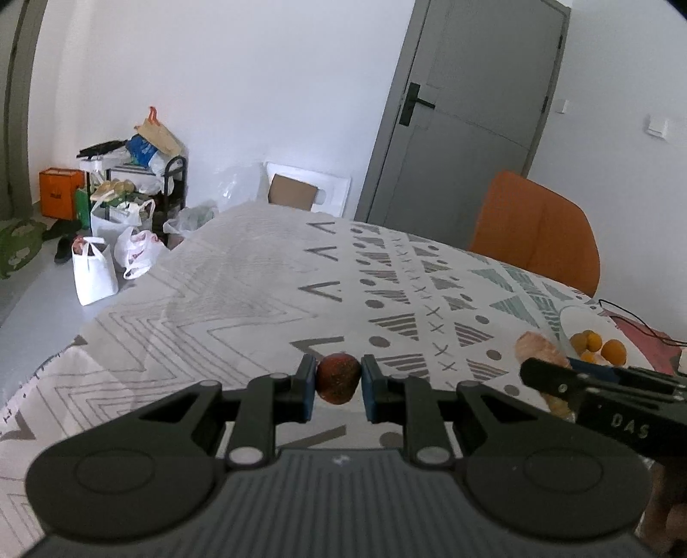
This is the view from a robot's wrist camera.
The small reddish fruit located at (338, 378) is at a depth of 13 cm.
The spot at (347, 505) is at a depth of 5 cm.
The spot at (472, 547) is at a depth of 3 cm.
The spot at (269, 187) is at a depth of 162 cm.
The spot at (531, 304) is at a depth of 41 cm.
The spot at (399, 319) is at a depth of 30 cm.
